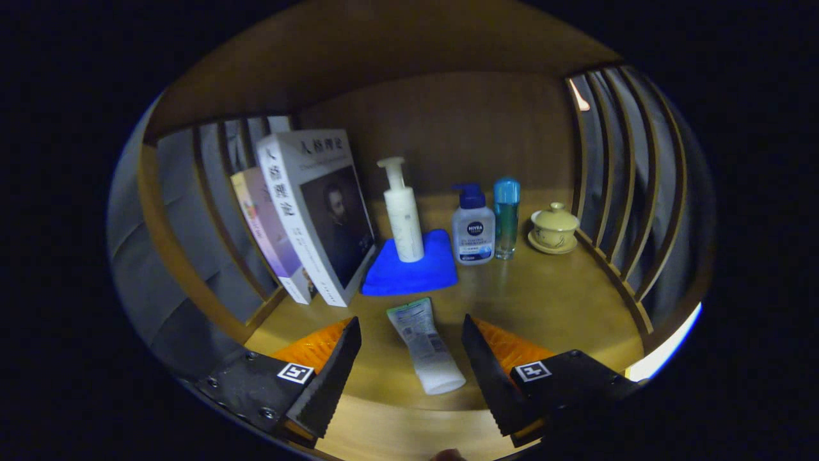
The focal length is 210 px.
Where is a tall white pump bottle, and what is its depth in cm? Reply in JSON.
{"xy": [399, 197], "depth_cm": 28.5}
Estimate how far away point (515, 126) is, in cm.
28.1
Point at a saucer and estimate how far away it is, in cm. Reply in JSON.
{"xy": [567, 248], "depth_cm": 28.1}
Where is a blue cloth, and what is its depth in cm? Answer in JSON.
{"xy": [397, 277], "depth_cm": 29.0}
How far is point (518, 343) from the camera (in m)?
0.10
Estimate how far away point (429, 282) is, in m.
0.28
